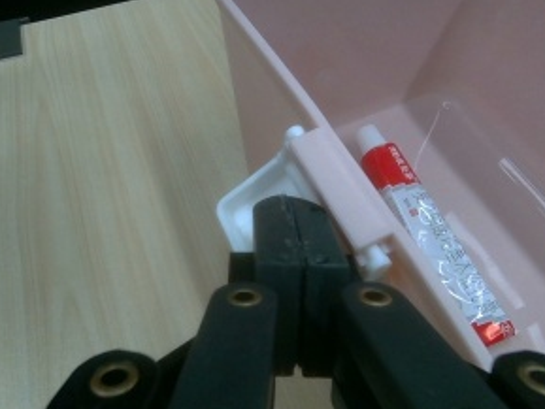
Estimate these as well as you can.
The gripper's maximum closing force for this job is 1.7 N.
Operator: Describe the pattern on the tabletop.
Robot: Light wood grain
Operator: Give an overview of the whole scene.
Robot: A black gripper reaches over a light wooden surface toward the edge of a pale pink bin. A white plastic piece is attached to the side of the bin near the gripper's tips. Inside the bin lies a silver and red tube with a white cap.
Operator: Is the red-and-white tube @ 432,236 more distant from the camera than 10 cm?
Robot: Yes
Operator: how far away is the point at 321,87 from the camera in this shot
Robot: Roughly 23.4 cm
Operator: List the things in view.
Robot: A black gripper, a pale pink bin with a white plastic piece on its side, a red and silver tube with a white cap, and a wood-grain surface are in view.
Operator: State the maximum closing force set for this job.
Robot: 1.7 N
